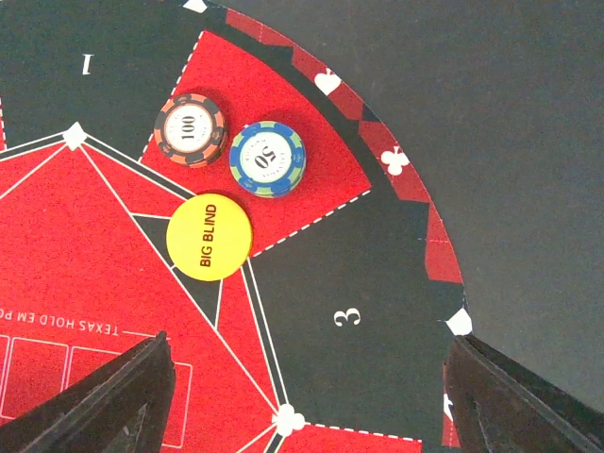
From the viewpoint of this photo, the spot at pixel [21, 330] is 21.3 cm away.
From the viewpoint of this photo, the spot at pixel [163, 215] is 21.1 cm away.
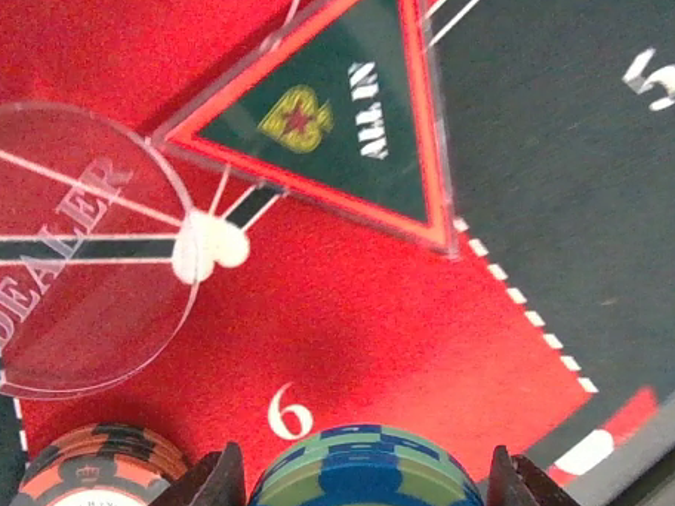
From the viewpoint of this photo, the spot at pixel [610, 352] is 14.0 cm away.
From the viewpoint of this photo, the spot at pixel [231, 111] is 11.7 cm away.
